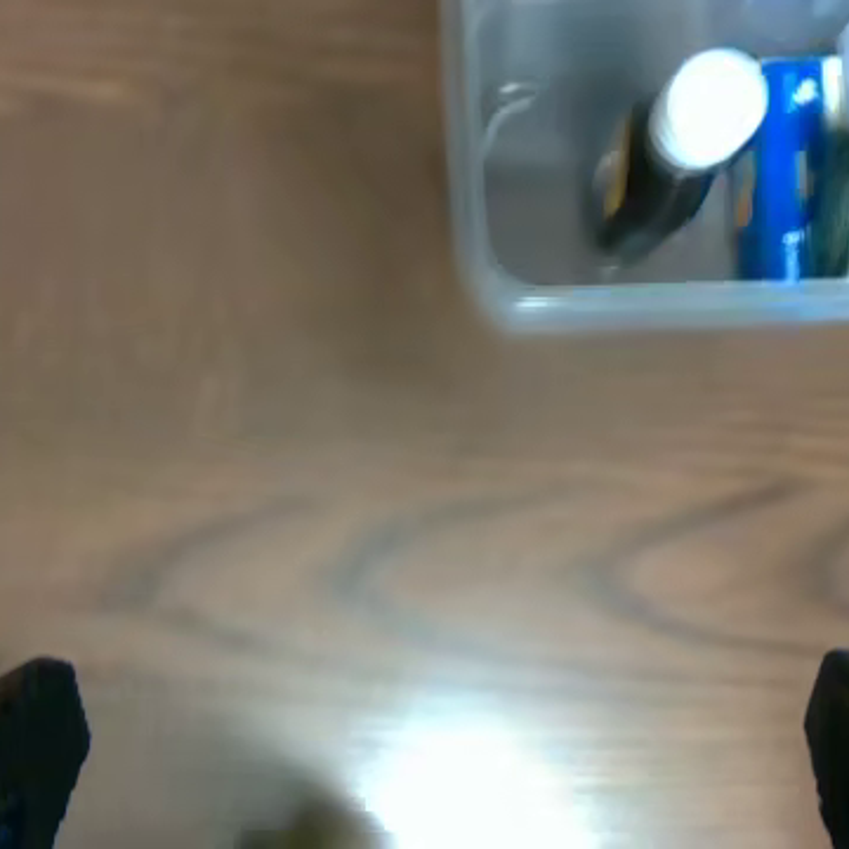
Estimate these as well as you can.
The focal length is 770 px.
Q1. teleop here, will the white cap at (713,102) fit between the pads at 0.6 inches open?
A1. no

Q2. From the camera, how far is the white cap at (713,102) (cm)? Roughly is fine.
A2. 23 centimetres

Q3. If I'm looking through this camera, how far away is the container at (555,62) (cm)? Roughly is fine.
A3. 35 centimetres

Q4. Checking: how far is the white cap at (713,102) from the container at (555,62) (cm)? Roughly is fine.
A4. 14 centimetres

